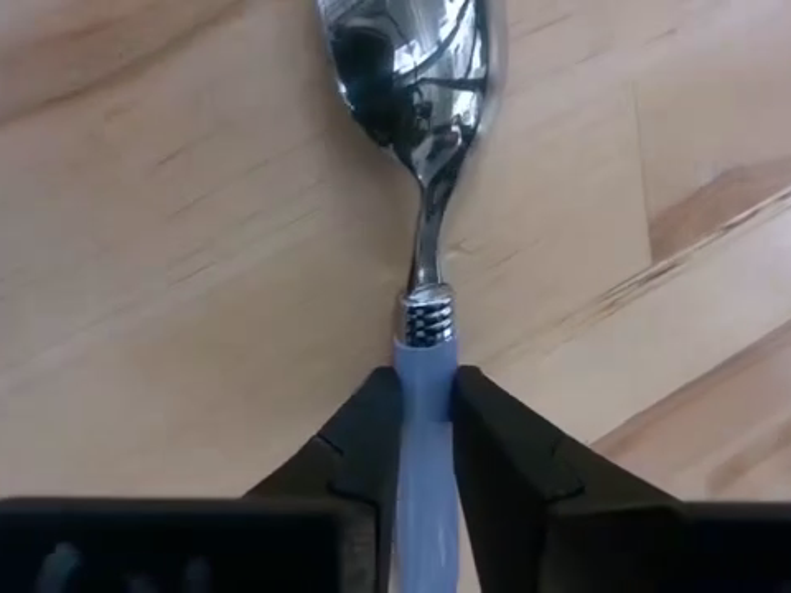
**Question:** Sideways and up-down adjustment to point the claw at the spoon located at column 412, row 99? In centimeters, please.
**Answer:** 0.6 cm left, 5.6 cm up

